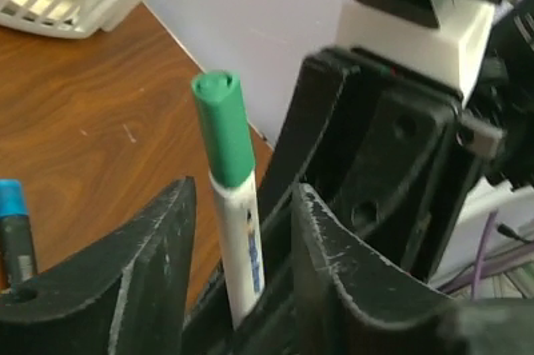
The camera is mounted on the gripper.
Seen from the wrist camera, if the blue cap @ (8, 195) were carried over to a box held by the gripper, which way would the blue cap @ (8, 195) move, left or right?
right
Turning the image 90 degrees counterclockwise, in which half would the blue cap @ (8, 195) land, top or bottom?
bottom
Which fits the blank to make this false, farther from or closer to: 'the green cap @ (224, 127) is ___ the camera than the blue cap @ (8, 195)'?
farther from
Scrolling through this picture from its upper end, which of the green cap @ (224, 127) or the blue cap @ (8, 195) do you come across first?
the green cap
